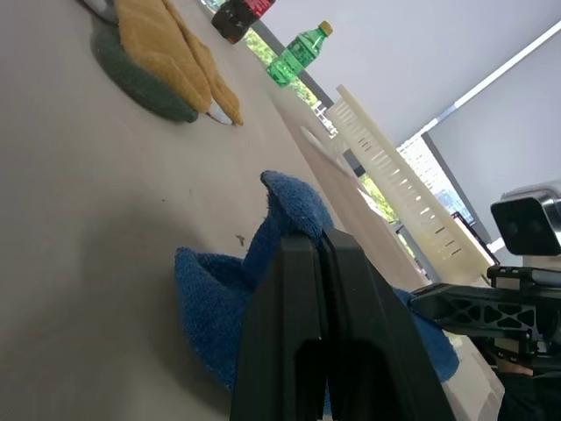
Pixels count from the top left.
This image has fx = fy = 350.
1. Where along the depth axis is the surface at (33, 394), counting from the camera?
~75 millimeters
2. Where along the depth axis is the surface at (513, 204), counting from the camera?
~221 millimeters
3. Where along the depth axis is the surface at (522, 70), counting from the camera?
~1278 millimeters
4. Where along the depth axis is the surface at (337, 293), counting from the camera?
~67 millimeters
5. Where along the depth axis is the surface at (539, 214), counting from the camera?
~211 millimeters
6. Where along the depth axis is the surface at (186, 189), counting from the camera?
~181 millimeters
